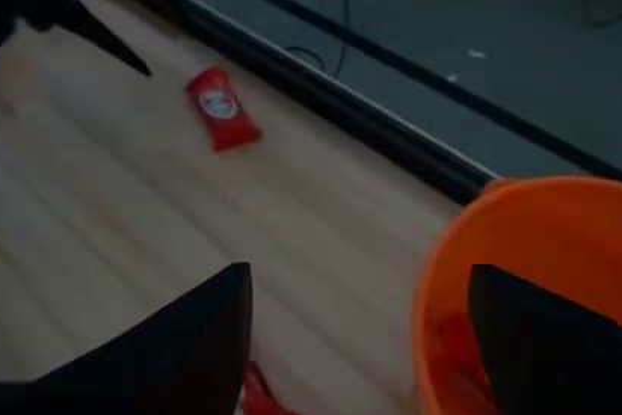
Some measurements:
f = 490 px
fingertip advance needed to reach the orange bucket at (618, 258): 3.8 inches.
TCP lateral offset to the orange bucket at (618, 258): Right: 4.7 inches.
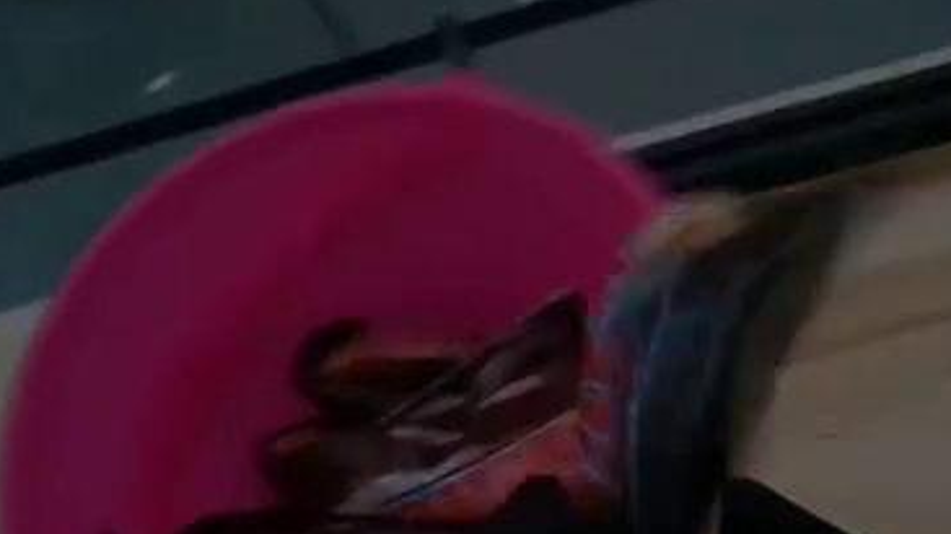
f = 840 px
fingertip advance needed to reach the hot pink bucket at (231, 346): 4.5 inches.
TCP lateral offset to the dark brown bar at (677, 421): Right: 0.1 inches.
